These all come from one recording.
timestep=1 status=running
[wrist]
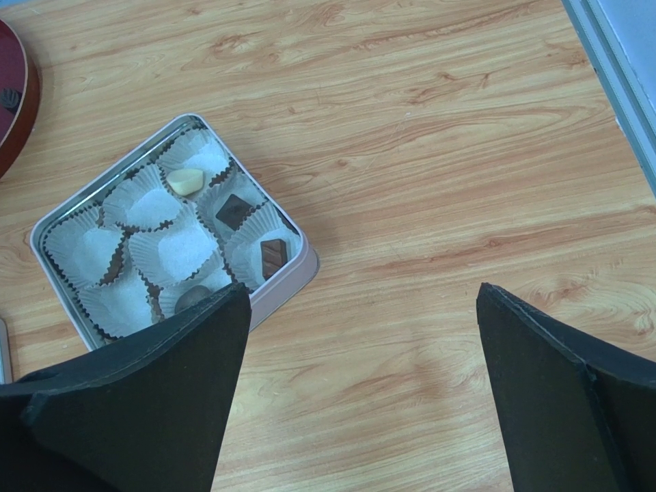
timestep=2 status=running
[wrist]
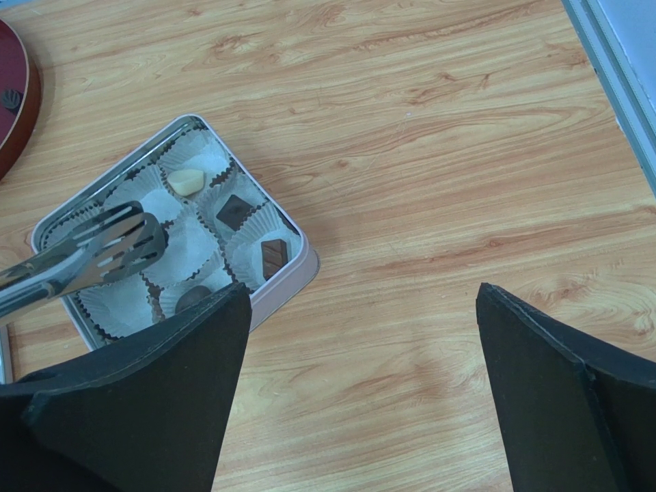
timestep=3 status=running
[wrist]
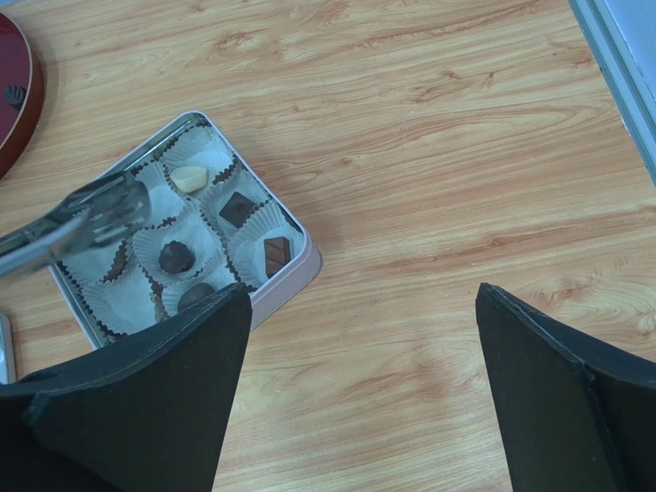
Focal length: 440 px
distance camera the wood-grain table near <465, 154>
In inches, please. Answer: 15.9 inches.
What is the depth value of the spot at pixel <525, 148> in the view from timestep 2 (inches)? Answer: 15.7 inches.
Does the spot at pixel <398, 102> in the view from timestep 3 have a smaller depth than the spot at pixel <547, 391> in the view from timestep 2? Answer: No.
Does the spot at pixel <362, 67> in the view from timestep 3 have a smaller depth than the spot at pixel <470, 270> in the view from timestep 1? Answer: No.
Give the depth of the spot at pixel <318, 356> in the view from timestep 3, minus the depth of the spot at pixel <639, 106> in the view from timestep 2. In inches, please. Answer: -2.4 inches.
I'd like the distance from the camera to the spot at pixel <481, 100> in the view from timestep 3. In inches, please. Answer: 16.5 inches.
